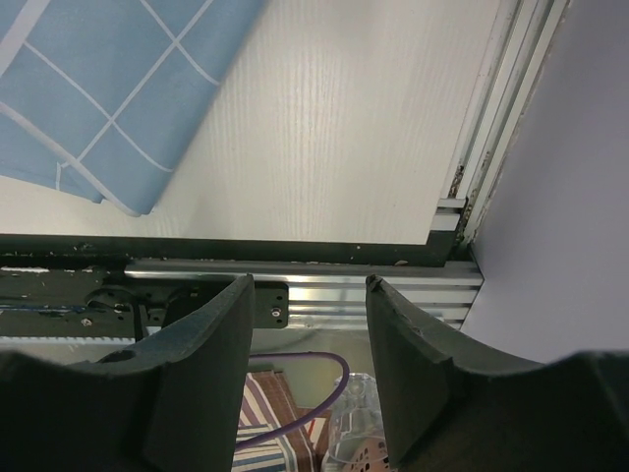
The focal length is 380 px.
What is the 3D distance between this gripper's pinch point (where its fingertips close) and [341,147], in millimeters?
192

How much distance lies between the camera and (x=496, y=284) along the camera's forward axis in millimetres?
401

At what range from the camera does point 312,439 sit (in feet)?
2.129

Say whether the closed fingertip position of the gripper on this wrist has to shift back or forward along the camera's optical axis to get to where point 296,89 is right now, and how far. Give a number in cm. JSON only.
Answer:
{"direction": "forward", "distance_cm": 13.6}

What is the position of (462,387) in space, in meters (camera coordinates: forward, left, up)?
(0.054, -0.021, -0.022)

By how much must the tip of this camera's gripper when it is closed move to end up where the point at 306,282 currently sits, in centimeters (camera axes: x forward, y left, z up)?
(26.8, 0.7, -3.2)

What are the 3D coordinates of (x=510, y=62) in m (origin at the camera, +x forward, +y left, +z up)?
(0.303, -0.156, 0.139)

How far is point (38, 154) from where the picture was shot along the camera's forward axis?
31.2 centimetres

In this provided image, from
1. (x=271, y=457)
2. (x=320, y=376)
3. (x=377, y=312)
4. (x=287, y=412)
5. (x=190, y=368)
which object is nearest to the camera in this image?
(x=190, y=368)

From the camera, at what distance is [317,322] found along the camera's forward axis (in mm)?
453

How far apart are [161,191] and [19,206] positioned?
0.137 m

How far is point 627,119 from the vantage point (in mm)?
251

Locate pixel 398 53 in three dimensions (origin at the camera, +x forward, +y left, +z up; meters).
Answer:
(0.272, -0.060, 0.131)

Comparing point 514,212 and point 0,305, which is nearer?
point 514,212

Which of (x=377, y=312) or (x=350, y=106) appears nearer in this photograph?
(x=377, y=312)

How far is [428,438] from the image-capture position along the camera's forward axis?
0.238 ft

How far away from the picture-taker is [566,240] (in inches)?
11.92

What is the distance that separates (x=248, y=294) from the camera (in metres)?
0.132

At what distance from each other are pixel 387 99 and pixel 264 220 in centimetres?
15.3

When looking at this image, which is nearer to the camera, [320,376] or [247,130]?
[247,130]

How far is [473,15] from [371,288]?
8.93 inches

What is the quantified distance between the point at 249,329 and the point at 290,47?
0.694ft

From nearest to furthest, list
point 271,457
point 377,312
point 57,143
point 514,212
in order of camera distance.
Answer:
point 377,312, point 57,143, point 514,212, point 271,457

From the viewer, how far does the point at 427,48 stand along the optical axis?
270mm

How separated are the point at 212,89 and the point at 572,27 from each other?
28.2cm

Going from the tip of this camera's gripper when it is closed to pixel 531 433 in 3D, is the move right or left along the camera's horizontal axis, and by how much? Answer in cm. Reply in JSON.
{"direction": "right", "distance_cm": 2.7}

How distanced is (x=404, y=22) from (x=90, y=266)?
370 mm
